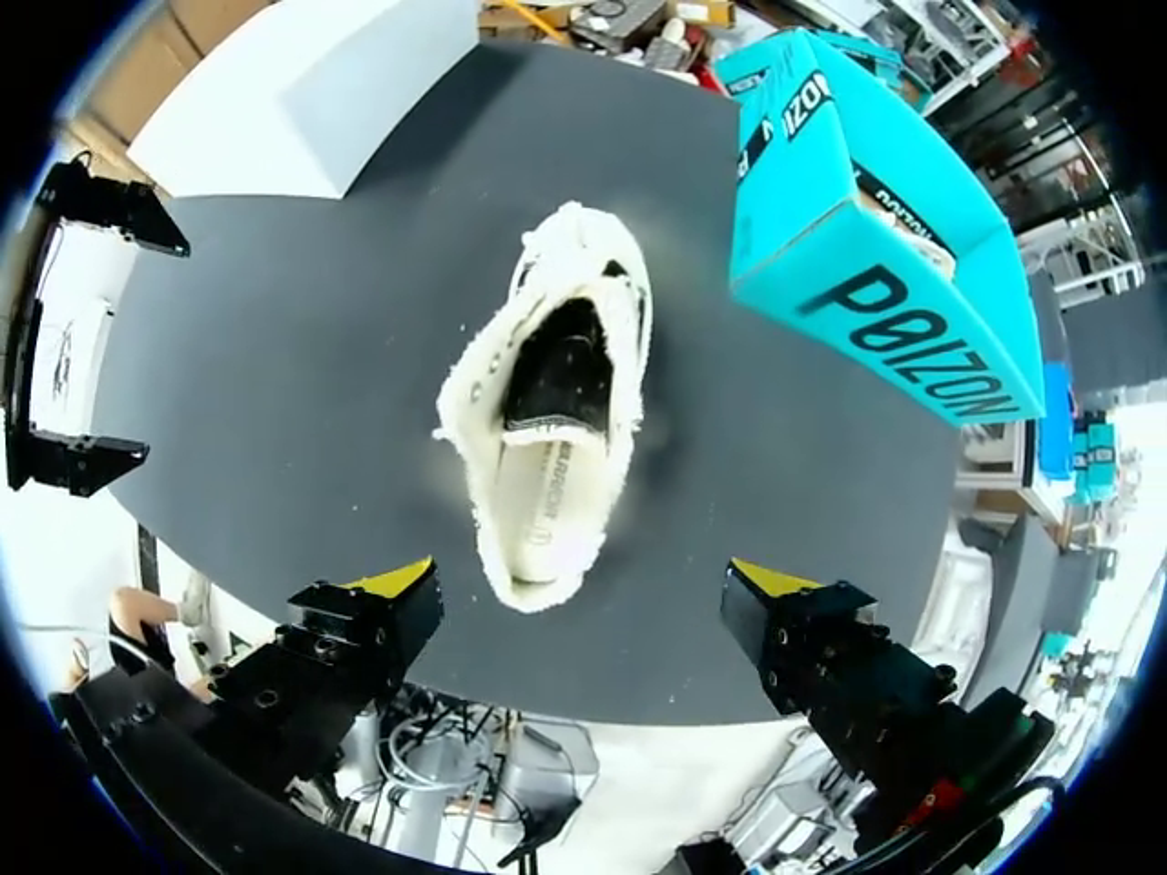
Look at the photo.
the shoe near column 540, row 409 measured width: 9 centimetres
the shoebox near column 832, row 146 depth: 15 centimetres
